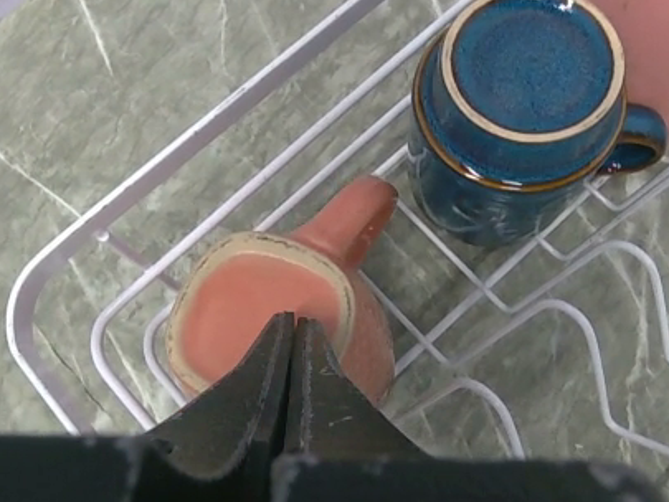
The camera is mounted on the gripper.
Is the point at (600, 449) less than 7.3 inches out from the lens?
no
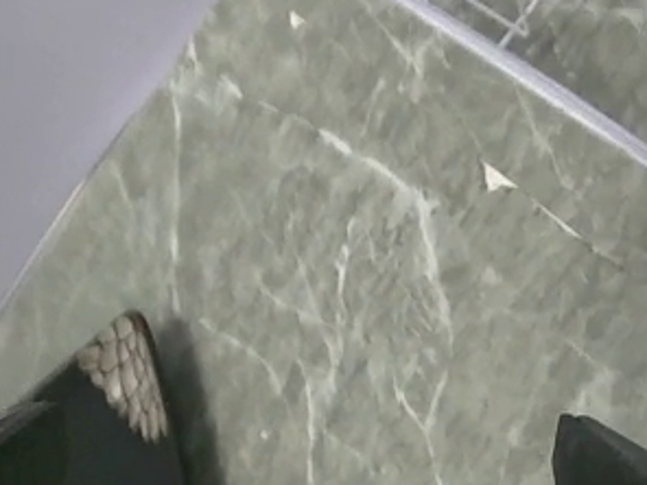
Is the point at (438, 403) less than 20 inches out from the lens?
yes
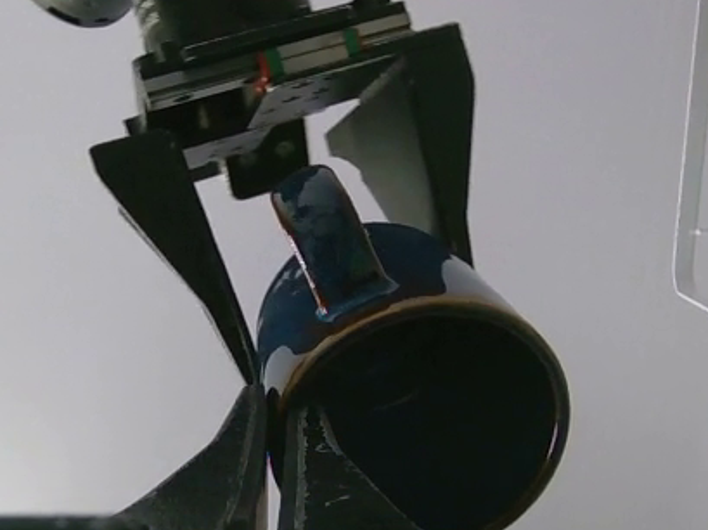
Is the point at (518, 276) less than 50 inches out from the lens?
yes
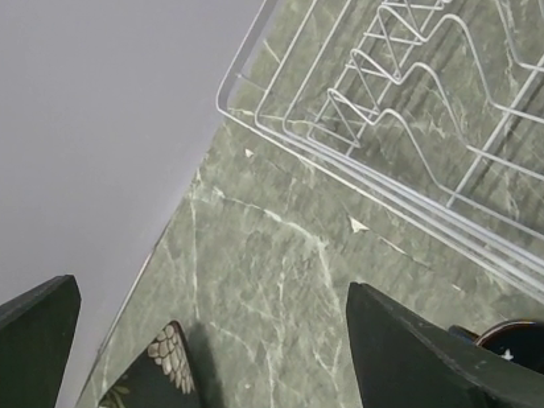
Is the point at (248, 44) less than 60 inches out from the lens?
yes
